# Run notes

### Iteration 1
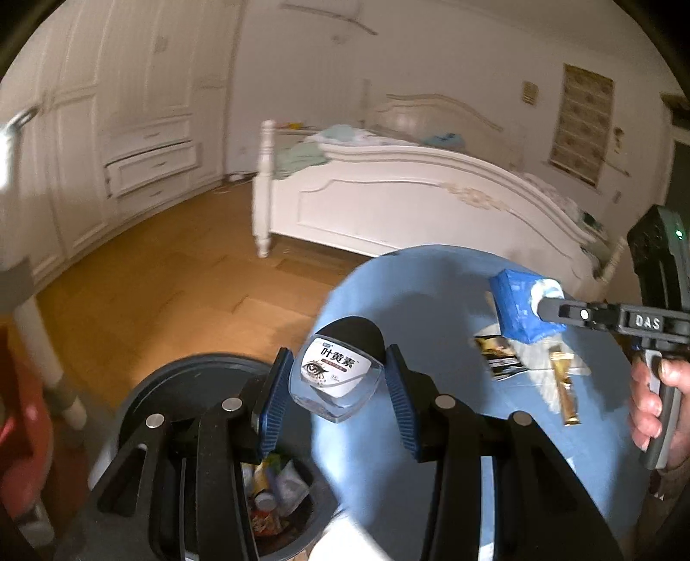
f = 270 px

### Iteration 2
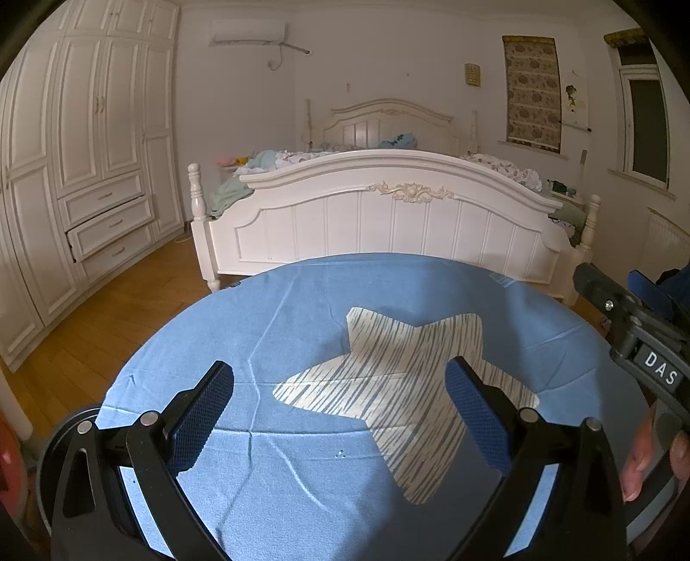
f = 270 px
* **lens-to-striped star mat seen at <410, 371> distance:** 22.6 centimeters
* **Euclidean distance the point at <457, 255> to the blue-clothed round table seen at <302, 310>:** 94.3 centimeters
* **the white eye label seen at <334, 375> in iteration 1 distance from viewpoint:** 10.8 centimeters
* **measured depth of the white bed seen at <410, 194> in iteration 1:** 104.6 centimeters
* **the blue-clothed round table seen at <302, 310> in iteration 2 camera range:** 30.0 centimeters
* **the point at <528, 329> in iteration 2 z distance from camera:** 26.0 centimeters
